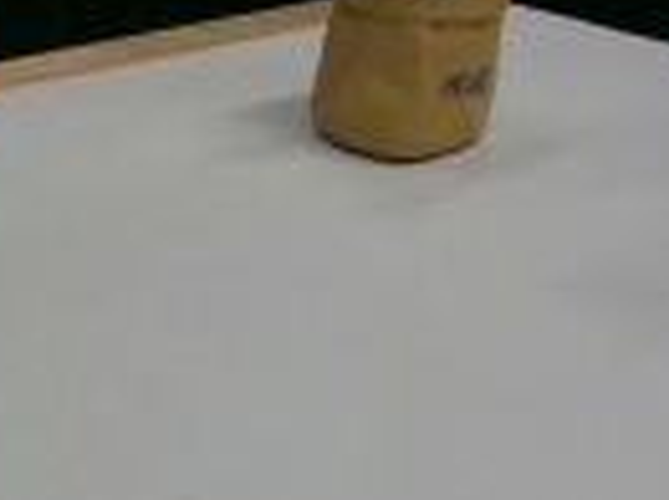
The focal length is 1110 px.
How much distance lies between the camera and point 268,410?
305mm

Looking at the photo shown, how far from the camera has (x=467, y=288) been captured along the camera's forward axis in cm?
38.6

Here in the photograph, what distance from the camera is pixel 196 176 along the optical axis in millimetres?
456

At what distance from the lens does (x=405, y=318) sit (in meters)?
0.36

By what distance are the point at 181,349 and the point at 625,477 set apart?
132mm

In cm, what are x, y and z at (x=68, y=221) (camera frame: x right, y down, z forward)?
(-9.8, -1.0, 40.7)

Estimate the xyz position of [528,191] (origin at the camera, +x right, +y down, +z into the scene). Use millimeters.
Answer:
(80, -23, 473)

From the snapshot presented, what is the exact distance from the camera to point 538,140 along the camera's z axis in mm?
537

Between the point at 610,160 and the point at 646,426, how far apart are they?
22.1 centimetres

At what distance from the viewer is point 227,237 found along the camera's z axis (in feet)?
1.34

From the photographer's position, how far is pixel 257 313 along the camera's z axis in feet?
1.17

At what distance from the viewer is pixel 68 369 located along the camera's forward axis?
0.31 m

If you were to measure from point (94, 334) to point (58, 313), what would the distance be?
0.02 meters

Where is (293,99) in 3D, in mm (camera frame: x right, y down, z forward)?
(-21, -73, 559)

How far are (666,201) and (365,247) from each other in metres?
0.15

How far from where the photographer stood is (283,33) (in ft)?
2.20
